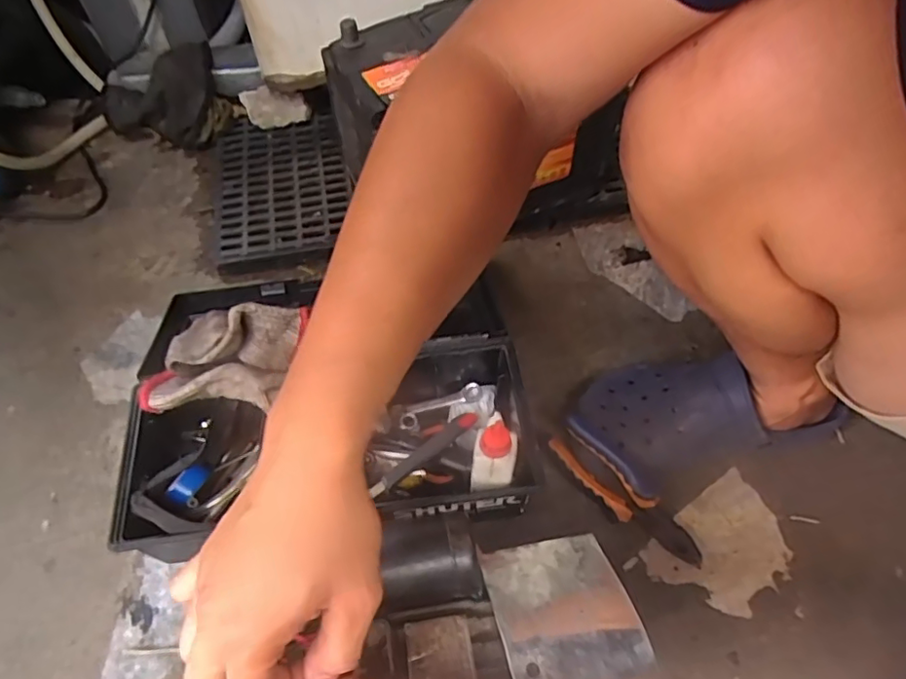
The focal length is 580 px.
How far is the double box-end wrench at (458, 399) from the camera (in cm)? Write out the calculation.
Edges: (399, 425), (481, 394)
True size across the view ≈ 9.5 cm
Apparent size = √((481 - 399)² + (425 - 394)²) = 88 px
Depth = focal length × true size / apparent size = 580 × 9.5 / 88 = 62.6 cm
